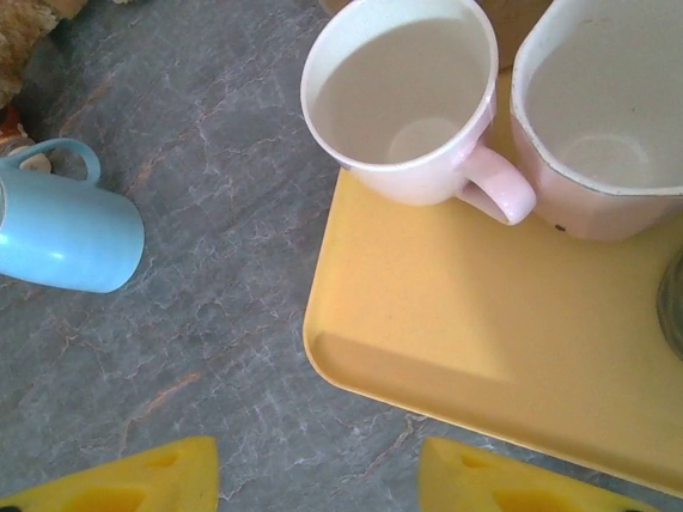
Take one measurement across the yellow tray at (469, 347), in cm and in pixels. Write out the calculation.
True size: about 19.2 cm
Edges: (306, 316), (671, 351)
Size in pixels = sqrt((671 - 306)^2 + (351 - 316)^2) = 367 px
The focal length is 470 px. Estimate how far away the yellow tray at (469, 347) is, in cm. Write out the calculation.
Distance from the camera = focal length * true size / size in pixels = 470 * 19.2 / 367 = 24.6 cm
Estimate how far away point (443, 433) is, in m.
0.267
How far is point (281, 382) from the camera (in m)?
0.310
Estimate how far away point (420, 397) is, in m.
0.269
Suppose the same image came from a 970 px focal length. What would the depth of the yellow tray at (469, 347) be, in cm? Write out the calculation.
Distance from the camera = focal length * true size / size in pixels = 970 * 19.2 / 367 = 50.7 cm
